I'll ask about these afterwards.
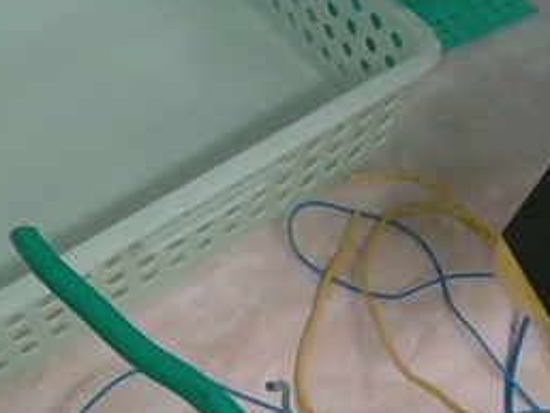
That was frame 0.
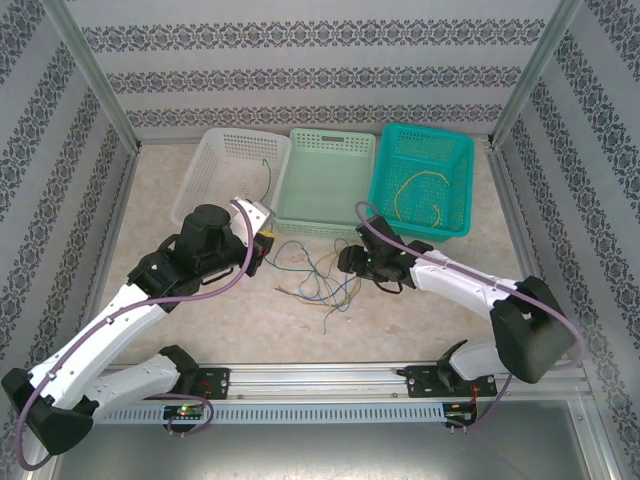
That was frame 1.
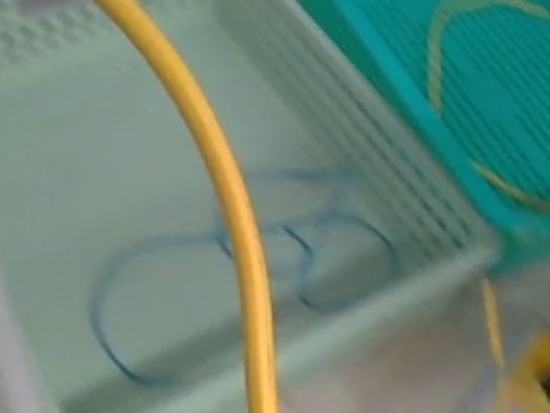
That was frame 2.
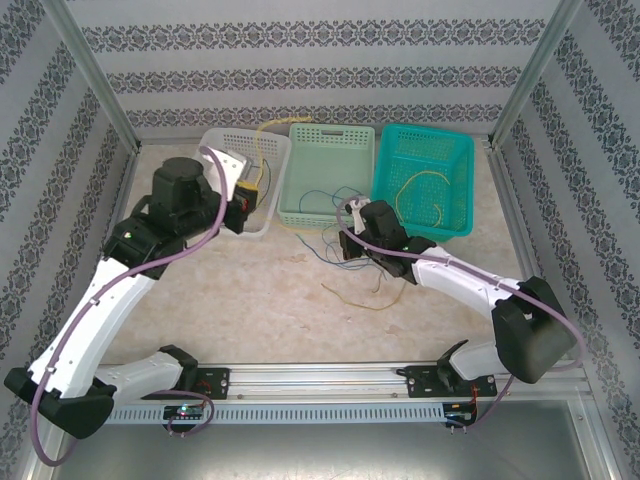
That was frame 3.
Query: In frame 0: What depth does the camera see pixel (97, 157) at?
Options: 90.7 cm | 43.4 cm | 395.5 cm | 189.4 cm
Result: 43.4 cm
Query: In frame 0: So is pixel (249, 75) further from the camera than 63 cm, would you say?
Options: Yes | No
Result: No
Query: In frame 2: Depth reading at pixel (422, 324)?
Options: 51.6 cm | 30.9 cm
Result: 51.6 cm
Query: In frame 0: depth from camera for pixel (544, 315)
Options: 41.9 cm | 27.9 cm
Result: 27.9 cm
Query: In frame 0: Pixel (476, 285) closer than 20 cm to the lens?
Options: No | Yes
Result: No
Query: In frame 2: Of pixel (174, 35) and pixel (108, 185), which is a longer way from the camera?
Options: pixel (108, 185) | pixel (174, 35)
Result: pixel (174, 35)
